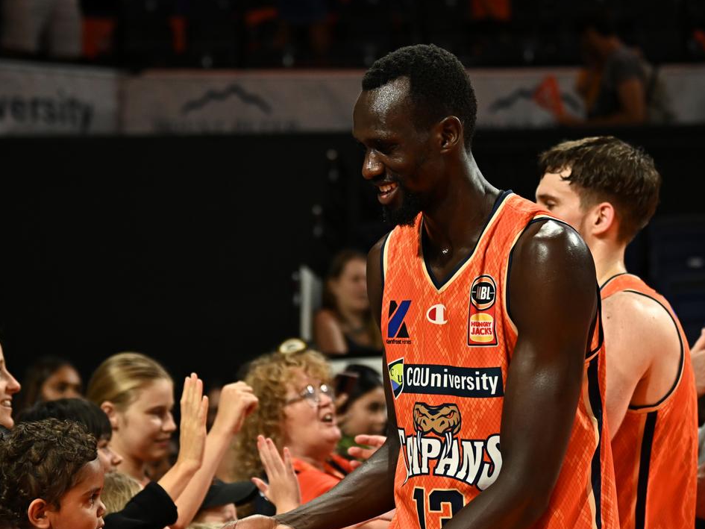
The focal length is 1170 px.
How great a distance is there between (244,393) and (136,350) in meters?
6.18

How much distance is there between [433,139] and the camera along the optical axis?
8.22 feet

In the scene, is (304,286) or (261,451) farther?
(304,286)

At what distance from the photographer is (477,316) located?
97.2 inches

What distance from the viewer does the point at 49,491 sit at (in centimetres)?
322

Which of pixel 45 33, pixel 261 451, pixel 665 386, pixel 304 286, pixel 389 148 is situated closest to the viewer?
pixel 389 148

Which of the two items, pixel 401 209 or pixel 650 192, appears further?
pixel 650 192

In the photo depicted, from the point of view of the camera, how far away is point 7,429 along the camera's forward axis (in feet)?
11.6

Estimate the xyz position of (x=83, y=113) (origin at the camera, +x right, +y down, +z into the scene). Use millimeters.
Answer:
(-2461, -1381, 10727)

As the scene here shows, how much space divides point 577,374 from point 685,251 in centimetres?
756

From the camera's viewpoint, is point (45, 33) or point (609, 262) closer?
point (609, 262)

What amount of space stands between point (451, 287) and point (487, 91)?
27.0 feet

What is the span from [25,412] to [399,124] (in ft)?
8.01

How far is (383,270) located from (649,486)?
101cm

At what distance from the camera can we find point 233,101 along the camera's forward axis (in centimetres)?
1078

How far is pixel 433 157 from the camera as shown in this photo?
2.51 m

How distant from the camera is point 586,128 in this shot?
931cm

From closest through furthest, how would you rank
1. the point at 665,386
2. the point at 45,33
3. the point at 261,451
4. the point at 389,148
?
the point at 389,148 → the point at 665,386 → the point at 261,451 → the point at 45,33

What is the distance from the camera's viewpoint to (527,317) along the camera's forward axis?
2380 mm

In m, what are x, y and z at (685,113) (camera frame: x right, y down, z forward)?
(2.96, -1.35, 10.41)

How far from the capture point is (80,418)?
418 centimetres

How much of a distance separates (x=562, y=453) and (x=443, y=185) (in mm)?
630

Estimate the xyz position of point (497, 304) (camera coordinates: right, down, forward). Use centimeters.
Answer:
(30, 8, 244)
